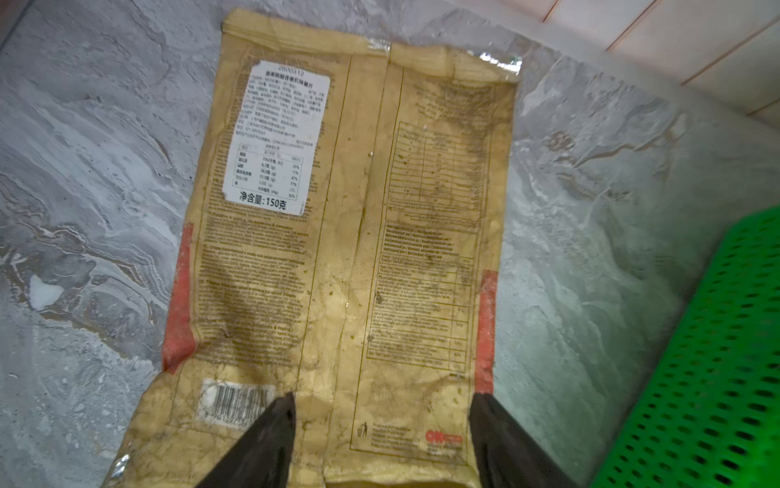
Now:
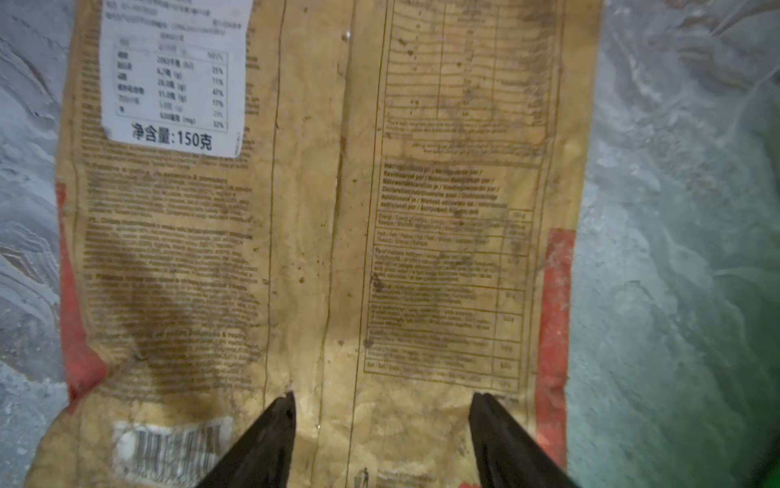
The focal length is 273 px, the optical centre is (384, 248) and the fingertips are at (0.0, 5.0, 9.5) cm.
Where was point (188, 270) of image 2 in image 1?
[258, 282]
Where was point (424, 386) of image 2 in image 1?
[405, 368]
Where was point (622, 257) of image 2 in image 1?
[528, 291]
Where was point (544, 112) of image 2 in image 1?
[479, 203]
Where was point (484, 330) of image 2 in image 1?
[445, 331]
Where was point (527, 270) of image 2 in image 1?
[470, 294]
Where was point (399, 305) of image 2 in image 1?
[391, 313]
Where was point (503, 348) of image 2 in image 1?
[456, 343]
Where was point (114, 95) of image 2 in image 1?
[233, 175]
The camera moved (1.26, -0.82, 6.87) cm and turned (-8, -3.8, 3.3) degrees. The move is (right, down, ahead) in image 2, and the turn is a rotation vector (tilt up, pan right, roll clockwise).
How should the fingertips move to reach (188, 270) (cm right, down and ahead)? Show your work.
Same point in image 1: (258, 282)
Lens distortion: small
With the camera's turn undone = (258, 282) rotated by (8, 3.8, -3.3) degrees = (281, 250)
Parallax in x = 281 - 188 = 93 px
Pixels from centre = 281 - 384 = -103 px
Depth = (focal length × move right - pixels from centre × move ahead) / parallax = (273 × 1.26 - (-103) × 6.87) / 93 = (343.98 - (-707.61)) / 93 = 1051.59 / 93 = 11.3 cm
Right of the camera = (x - centre x) × depth / focal length = (188 - 384) × 11.3 / 273 = -8.1 cm
Down from the camera = (y - centre y) × depth / focal length = (270 - 248) × 11.3 / 273 = 0.9 cm
From the fingertips = (right, down, depth) - fingertips = (-8.1, 0.9, 11.3) - (0.0, 5.0, 9.5) = (-8.1, -4.1, 1.8) cm
Would the fingertips close on that exact spot? no
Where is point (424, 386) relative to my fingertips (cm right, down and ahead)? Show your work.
Same point in image 1: (405, 368)
Lens distortion: small
With the camera's turn undone = (405, 368) rotated by (8, 3.8, -3.3) degrees = (427, 324)
Parallax in y = 324 - 386 = -62 px
Pixels from centre = 324 - 248 = 76 px
Depth = (focal length × move down - pixels from centre × move ahead) / parallax = (273 × (-0.82) - 76 × 6.87) / (-62) = (-223.86 - 522.12) / (-62) = -745.98 / (-62) = 12.0 cm
Right of the camera ≈ 1.8 cm
Down from the camera ≈ 5.7 cm
From the fingertips = (right, down, depth) - fingertips = (1.8, 5.7, 12.0) - (0.0, 5.0, 9.5) = (1.8, 0.7, 2.5) cm
Would the fingertips close on that exact spot? no
